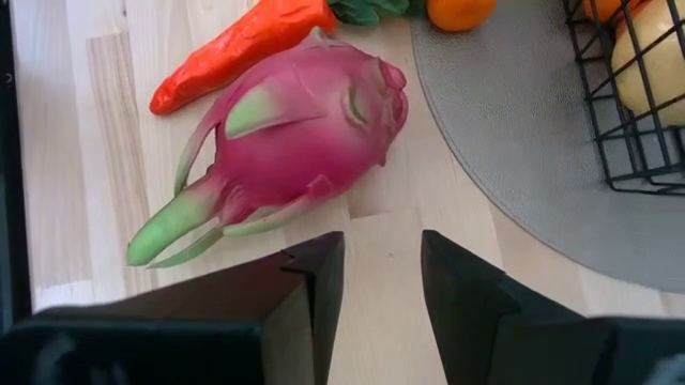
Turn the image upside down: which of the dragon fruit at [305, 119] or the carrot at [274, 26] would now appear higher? The dragon fruit
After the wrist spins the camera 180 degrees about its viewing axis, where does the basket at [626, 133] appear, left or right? Left
